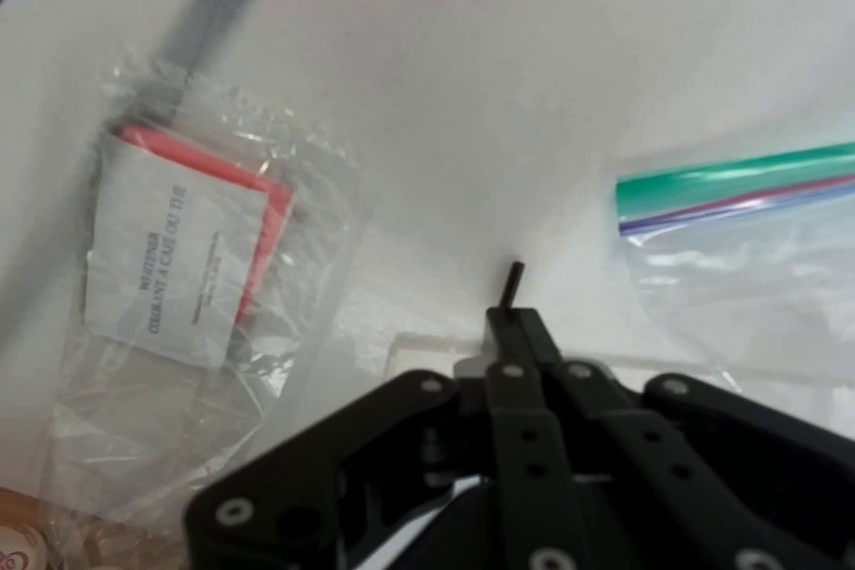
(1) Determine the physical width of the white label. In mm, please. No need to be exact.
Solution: 42 mm
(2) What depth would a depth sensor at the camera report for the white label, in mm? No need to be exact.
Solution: 154 mm
